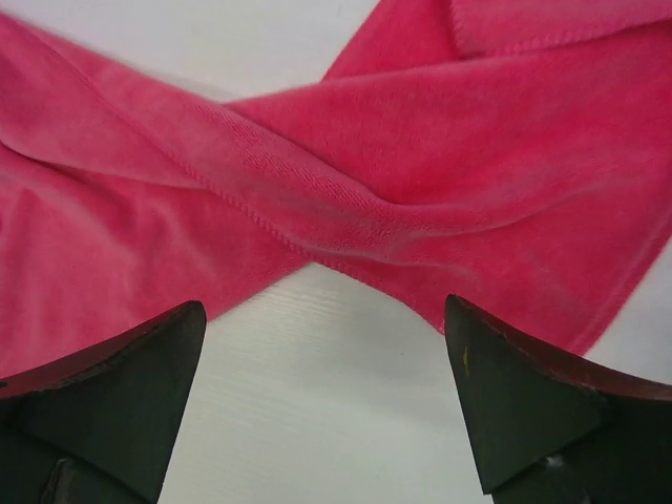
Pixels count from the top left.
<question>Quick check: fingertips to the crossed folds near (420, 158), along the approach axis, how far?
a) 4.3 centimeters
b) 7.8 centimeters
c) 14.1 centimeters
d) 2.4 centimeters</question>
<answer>b</answer>
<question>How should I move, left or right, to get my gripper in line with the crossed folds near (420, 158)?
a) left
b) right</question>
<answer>b</answer>
